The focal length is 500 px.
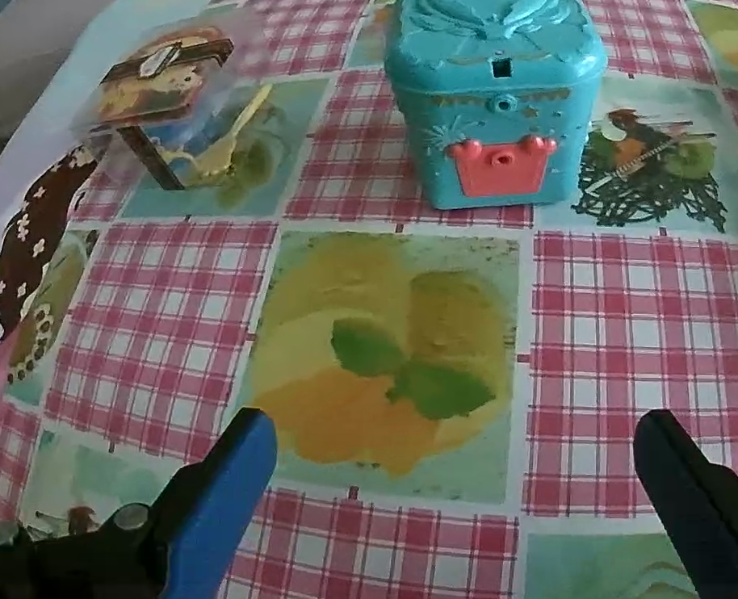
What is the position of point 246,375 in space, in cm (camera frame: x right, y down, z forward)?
(-5.4, 3.3, 20.9)

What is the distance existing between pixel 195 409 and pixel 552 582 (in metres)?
0.16

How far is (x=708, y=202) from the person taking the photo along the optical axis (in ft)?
0.64

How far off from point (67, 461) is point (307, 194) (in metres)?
0.19

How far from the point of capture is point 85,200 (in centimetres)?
29.8

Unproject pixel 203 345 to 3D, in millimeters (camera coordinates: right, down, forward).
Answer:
(-77, 22, 221)

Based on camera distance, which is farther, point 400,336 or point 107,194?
point 107,194

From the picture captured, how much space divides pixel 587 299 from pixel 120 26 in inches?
20.29

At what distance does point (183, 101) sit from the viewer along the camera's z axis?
226 mm

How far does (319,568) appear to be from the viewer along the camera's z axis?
16.4 cm

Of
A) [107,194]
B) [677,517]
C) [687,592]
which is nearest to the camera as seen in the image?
[677,517]

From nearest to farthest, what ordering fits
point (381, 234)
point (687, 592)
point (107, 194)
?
point (687, 592) < point (381, 234) < point (107, 194)

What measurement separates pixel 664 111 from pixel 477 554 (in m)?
0.24

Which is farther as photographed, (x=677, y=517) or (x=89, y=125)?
(x=89, y=125)

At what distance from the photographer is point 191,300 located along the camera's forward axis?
0.23m

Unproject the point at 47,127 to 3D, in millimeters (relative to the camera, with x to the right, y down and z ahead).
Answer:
(-296, -146, 357)

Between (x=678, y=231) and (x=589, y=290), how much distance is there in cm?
5.6

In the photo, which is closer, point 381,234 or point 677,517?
point 677,517

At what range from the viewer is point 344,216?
23.7 centimetres

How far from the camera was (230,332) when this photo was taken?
8.72 inches

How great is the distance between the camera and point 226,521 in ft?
0.29

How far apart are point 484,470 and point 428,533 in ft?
0.10

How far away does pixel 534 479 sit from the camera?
16.2 centimetres
